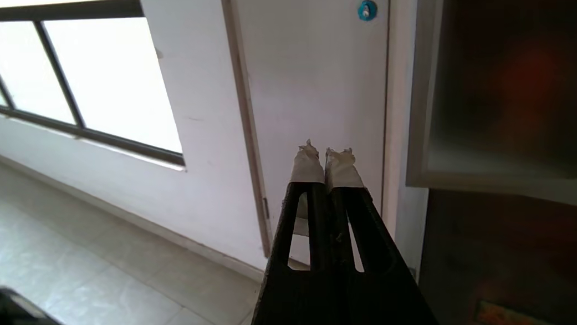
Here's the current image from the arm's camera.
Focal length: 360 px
Which is nearer in depth, the spot at pixel (485, 196) or the spot at pixel (179, 231)?
The spot at pixel (485, 196)

Can you tell how far the spot at pixel (215, 321) is from the camera?
About 1.6 meters

Could you estimate how far the spot at pixel (103, 234) is from the camera?
About 2.3 meters

Check which of the spot at pixel (35, 150) and the spot at pixel (432, 87) is farther from the camera.
The spot at pixel (35, 150)

Estimate how far the spot at pixel (179, 231) lies from the spot at pixel (432, 87) in the physical scene.
About 1.8 meters

Could you tell me how far apart the spot at pixel (215, 321) and the spot at pixel (428, 150) really are?
About 1.3 meters

Camera distance of the spot at pixel (428, 150)?
About 0.6 meters

